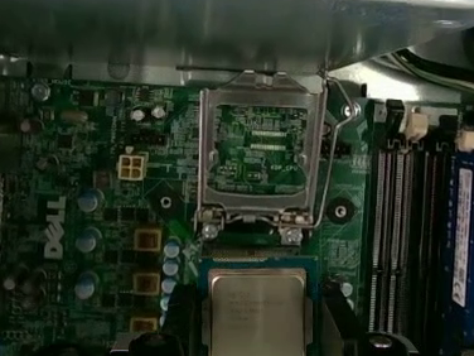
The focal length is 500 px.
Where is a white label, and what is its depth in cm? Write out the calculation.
Location: (465, 176)
Edge pixels: (458, 303), (465, 169)
Size in pixels = √((465 - 458)² + (303 - 169)²) = 134 px
Physical size ≈ 5.3 cm
Depth = focal length × physical size / size in pixels = 500 × 5.3 / 134 = 19.8 cm
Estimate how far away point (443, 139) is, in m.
0.207
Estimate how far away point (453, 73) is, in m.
0.216
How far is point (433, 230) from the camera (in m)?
0.212
